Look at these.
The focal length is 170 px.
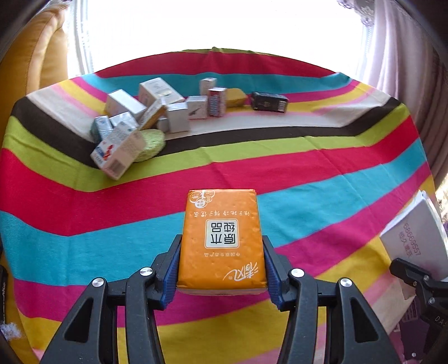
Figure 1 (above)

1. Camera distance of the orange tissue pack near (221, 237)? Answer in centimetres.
10.1 cm
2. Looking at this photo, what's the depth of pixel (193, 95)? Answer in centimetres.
36.8 cm
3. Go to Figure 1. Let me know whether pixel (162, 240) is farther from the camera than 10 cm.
yes
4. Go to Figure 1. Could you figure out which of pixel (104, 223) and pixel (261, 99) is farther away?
pixel (261, 99)
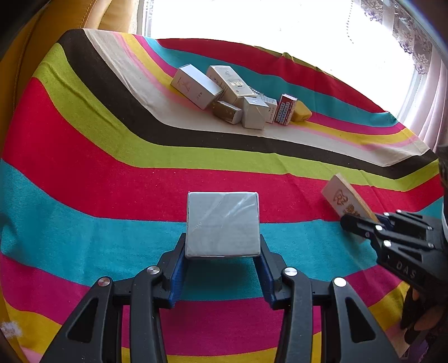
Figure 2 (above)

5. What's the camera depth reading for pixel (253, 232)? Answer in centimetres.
9.3 cm
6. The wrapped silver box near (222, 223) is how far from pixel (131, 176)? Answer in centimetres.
11.7 cm
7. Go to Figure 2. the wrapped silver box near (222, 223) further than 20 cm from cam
no
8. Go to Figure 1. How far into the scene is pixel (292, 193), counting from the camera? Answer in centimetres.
19.1 cm
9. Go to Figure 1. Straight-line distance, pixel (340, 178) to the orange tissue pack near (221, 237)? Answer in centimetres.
21.7 cm
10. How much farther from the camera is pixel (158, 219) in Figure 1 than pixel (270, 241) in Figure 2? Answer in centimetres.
3.1 cm
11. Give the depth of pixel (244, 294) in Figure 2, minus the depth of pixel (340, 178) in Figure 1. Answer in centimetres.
-10.8 cm
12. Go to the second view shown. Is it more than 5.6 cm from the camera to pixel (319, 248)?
yes
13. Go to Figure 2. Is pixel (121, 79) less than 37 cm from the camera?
yes
